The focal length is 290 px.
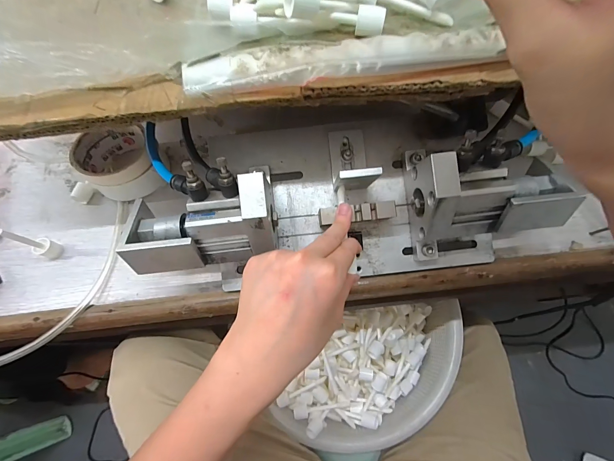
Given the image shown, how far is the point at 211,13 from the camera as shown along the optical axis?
0.758 ft

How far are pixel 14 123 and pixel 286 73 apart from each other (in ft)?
0.697

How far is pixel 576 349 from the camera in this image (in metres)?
0.908

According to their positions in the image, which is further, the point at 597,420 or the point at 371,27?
the point at 597,420

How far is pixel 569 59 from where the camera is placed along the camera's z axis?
10.5 centimetres

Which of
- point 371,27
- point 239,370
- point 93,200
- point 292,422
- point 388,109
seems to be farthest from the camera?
point 292,422

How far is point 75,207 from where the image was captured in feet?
1.164

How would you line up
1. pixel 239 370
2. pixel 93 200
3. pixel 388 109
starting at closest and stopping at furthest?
pixel 239 370 → pixel 388 109 → pixel 93 200

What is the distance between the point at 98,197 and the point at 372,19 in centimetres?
35.7

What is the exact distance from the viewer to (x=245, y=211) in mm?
231

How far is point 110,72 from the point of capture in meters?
0.219

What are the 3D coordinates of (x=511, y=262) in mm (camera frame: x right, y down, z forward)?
(217, 34, 305)

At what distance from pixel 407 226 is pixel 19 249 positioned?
438 mm

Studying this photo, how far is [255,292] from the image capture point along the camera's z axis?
0.638ft

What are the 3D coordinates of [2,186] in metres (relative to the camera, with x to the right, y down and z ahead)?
(-0.386, -0.056, 0.375)

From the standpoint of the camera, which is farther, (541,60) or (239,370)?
(239,370)

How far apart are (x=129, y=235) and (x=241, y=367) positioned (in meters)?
0.152

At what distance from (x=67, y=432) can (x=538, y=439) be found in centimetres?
148.3

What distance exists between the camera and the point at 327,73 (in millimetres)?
200

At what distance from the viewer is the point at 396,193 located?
11.77 inches

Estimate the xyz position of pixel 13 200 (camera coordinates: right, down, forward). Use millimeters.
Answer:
(-367, -38, 368)

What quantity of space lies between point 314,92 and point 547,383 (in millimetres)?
1181

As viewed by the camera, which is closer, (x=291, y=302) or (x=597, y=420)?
(x=291, y=302)
